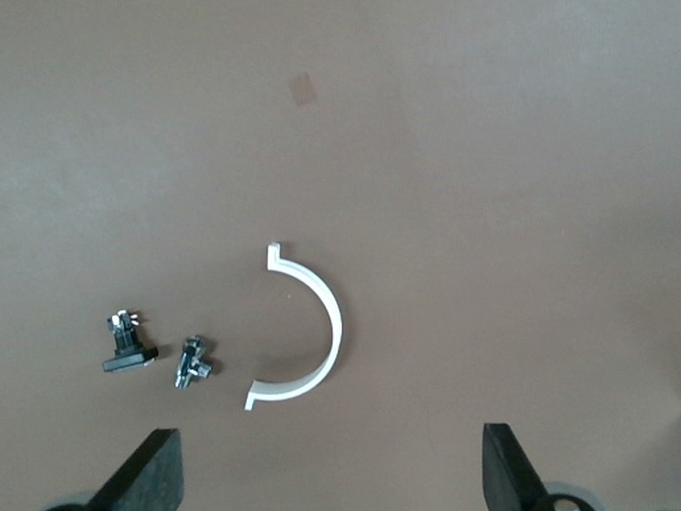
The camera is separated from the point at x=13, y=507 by 669mm.
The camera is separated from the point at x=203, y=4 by 524mm.
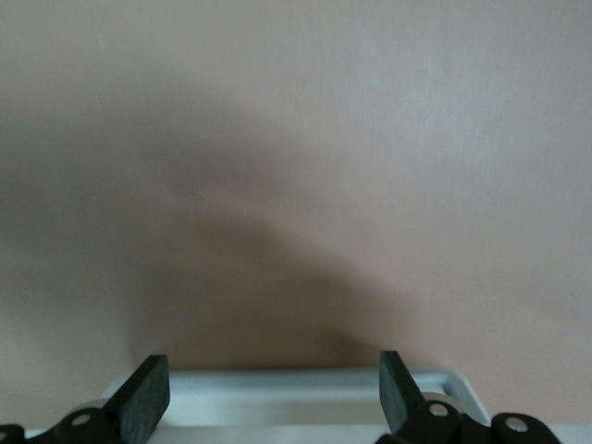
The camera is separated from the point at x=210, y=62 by 226mm.
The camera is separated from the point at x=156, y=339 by 294mm.
